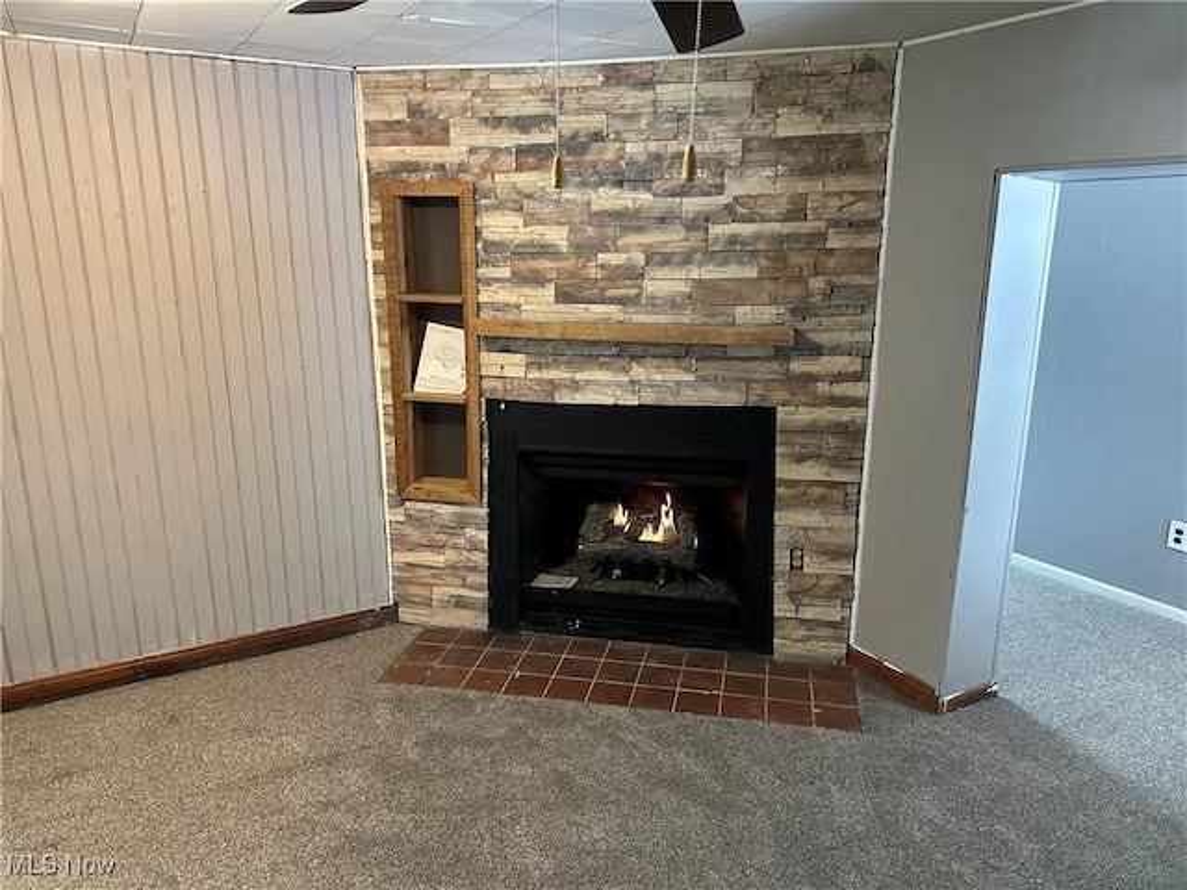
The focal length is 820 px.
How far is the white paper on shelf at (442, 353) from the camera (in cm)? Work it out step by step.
Endpoints: (438, 322), (438, 394)
Real span ≈ 27.6 cm
Span in pixels = 394 − 322 = 72 px
Distance from the camera = focal length × real span / span in pixels = 820 × 27.6 / 72 = 314.3 cm
